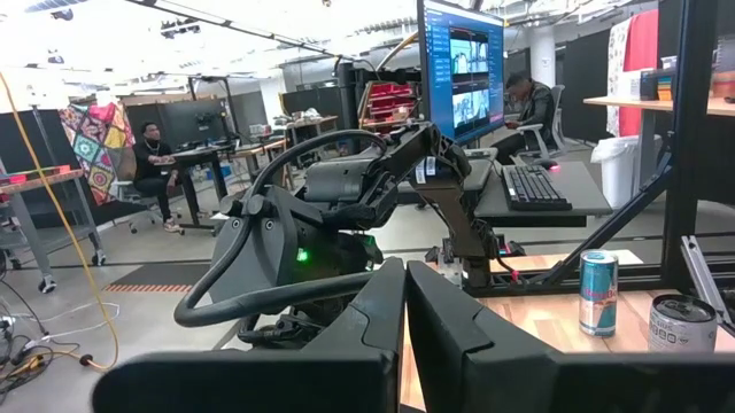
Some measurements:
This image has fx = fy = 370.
Q: From end to end, how long is the blue-tabbed can @ (598, 259)? No need to be exact.
A: A ruler laid along the blue-tabbed can @ (598, 259) would read about 139 millimetres.
Q: What depth would a depth sensor at the camera report for the blue-tabbed can @ (598, 259)? No need to be exact.
A: From the viewpoint of this photo, the blue-tabbed can @ (598, 259) is 571 millimetres away.
